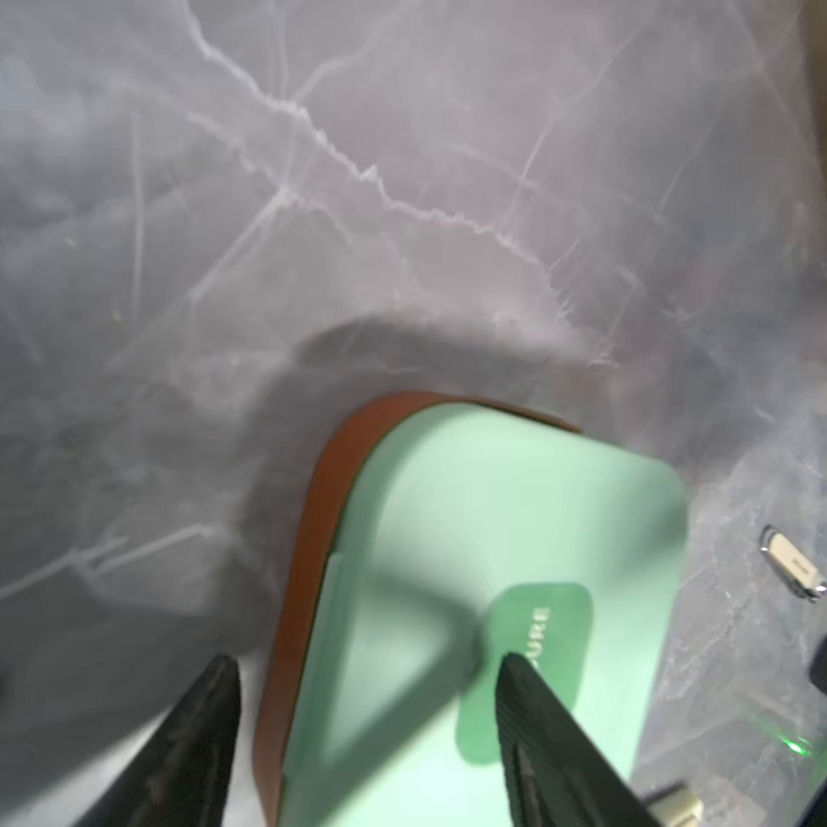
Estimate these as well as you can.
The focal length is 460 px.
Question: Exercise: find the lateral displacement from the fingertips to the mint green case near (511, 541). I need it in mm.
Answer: right 27 mm

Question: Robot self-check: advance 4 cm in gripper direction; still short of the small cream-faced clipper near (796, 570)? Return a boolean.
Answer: true

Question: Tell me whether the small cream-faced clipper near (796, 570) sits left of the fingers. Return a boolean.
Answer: false

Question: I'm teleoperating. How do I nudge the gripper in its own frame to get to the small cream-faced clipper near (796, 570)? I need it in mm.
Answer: right 210 mm, down 80 mm, forward 110 mm

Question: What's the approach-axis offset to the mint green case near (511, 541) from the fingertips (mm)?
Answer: roughly 9 mm

